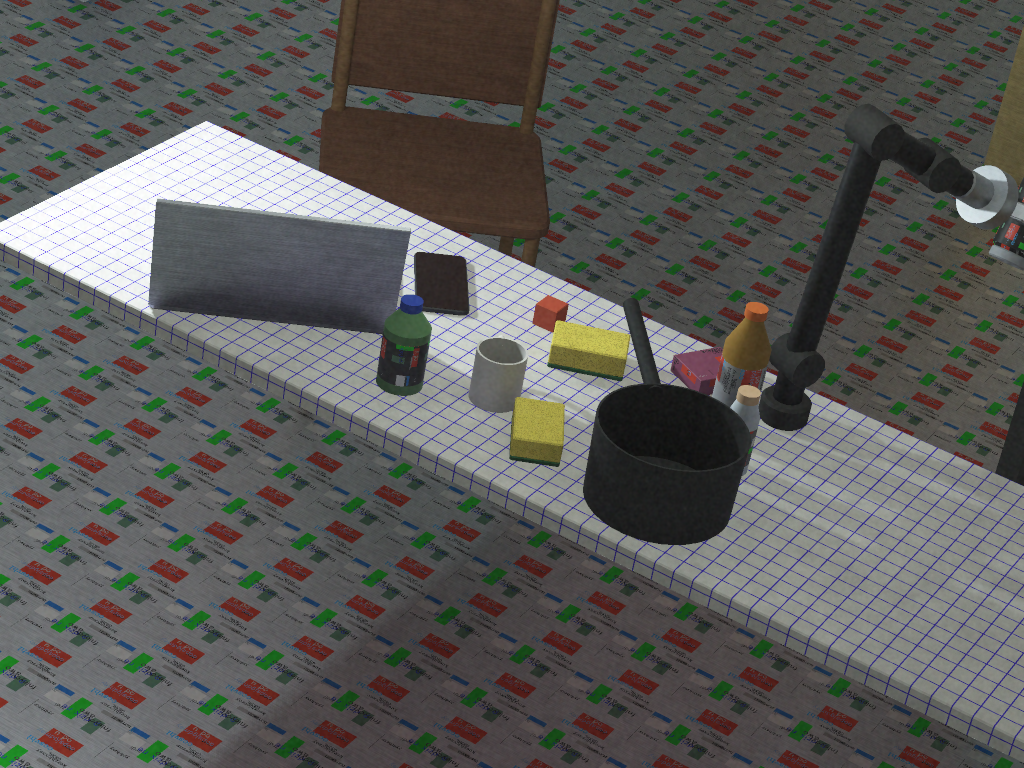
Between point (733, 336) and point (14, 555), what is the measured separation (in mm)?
1619

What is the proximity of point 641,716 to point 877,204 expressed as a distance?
214.0 cm

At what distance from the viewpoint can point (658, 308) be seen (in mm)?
5513

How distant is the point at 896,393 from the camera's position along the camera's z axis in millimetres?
5365

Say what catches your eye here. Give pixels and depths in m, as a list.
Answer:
- mug [498, 374]: 3.364 m
- pot [664, 441]: 3.344 m

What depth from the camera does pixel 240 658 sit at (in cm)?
429.0

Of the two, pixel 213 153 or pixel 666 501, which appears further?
pixel 213 153

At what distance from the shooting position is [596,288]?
5.545 m

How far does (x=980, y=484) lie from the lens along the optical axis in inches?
135.16

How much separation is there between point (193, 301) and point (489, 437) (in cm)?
46.3

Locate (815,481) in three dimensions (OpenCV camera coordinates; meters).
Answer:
(0.403, 0.130, 3.376)

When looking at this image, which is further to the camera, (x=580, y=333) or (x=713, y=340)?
(x=713, y=340)

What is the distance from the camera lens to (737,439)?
3268mm

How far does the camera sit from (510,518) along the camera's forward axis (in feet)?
15.614

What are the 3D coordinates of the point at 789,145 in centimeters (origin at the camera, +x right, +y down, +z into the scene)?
(68.8, -59.2, 630.0)

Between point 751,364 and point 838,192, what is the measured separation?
9.96 inches

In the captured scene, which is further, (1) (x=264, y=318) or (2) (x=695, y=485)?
(1) (x=264, y=318)

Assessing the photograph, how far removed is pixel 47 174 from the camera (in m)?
5.593
